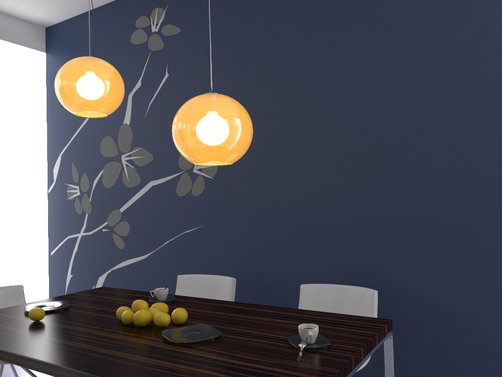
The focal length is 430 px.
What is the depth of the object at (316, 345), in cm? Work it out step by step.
Endpoints: (290, 343), (329, 341)
Physical span ≈ 15.8 cm
Span in the image = sqrt((329 - 290)^2 + (343 - 341)^2) = 39 px
Distance from the camera = focal length * physical span / span in the image = 430 * 15.8 / 39 = 174.2 cm
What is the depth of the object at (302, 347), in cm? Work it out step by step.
Endpoints: (303, 342), (297, 360)
Physical span ≈ 7.2 cm
Span in the image = sqrt((303 - 297)^2 + (360 - 342)^2) = 19 px
Distance from the camera = focal length * physical span / span in the image = 430 * 7.2 / 19 = 162.9 cm
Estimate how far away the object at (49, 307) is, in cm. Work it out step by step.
Endpoints: (24, 310), (68, 303)
Physical span ≈ 25.8 cm
Span in the image = sqrt((68 - 24)^2 + (310 - 303)^2) = 45 px
Distance from the camera = focal length * physical span / span in the image = 430 * 25.8 / 45 = 246.5 cm
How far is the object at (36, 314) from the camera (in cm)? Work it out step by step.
Endpoints: (28, 314), (45, 314)
Physical span ≈ 8.7 cm
Span in the image = 45 - 28 = 17 px
Distance from the camera = focal length * physical span / span in the image = 430 * 8.7 / 17 = 220.1 cm
